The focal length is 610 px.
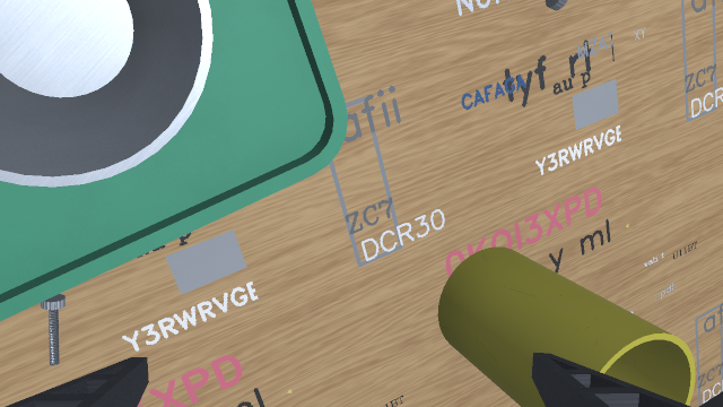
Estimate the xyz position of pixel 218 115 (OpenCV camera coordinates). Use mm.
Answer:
(-64, -39, 273)

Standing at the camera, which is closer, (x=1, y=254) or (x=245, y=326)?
(x=1, y=254)

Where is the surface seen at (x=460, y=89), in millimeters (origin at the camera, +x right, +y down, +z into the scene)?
(52, -60, 323)

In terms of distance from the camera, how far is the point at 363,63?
0.977ft

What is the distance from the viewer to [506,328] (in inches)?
11.90

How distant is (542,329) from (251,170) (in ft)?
0.506

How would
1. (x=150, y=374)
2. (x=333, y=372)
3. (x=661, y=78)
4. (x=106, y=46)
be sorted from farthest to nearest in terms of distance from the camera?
1. (x=661, y=78)
2. (x=333, y=372)
3. (x=150, y=374)
4. (x=106, y=46)

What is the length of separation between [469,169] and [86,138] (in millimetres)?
203

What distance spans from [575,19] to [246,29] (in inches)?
7.32

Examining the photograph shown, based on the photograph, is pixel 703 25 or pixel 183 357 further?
pixel 703 25

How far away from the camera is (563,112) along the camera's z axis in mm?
355

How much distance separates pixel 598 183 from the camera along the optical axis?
1.249 feet

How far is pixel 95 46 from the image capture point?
0.798ft

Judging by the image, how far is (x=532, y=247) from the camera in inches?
14.67

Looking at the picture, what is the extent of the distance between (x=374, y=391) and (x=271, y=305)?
8.7cm

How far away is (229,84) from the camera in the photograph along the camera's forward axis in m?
0.272

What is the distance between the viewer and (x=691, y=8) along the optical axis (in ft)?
1.227

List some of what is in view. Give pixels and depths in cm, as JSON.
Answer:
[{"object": "mug", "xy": [555, 318], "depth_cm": 28.6}, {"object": "tray", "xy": [202, 173], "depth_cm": 27.7}, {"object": "bolt", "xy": [53, 326], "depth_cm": 26.5}, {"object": "cup", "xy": [96, 84], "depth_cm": 24.7}]
